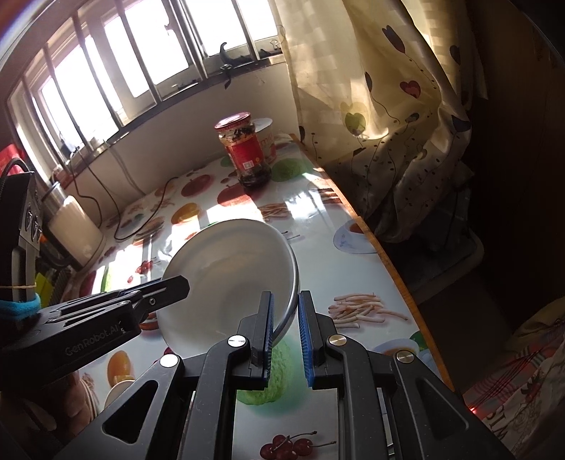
> closer one? the spot at (x=133, y=298) / the spot at (x=279, y=65)
A) the spot at (x=279, y=65)
B) the spot at (x=133, y=298)
B
> Estimate how far from the lens the spot at (x=93, y=241) is.
A) 16.9 inches
B) 10.3 inches
A
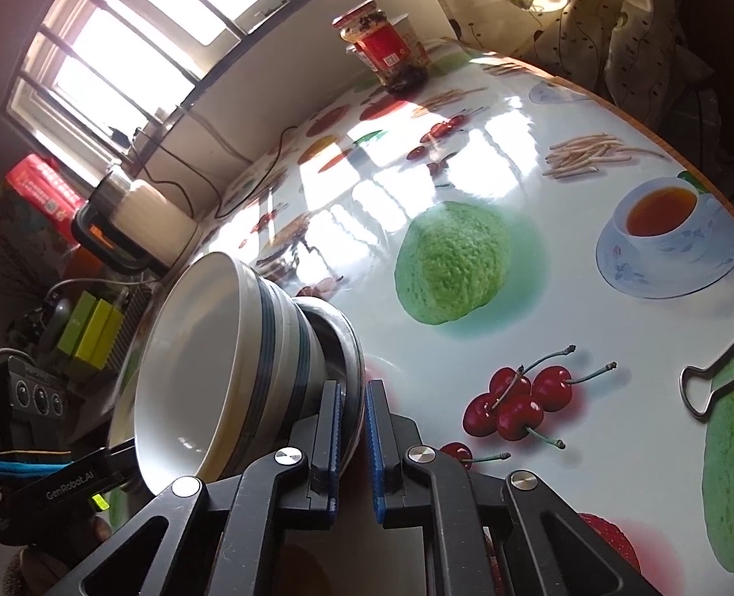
> closer one? the spot at (x=396, y=135) / the spot at (x=174, y=322)
A) the spot at (x=396, y=135)
B) the spot at (x=174, y=322)
B
> Estimate how far from the lens the spot at (x=109, y=368) is.
A) 19.6 inches
B) 129.8 inches
C) 36.8 inches
D) 69.1 inches
A
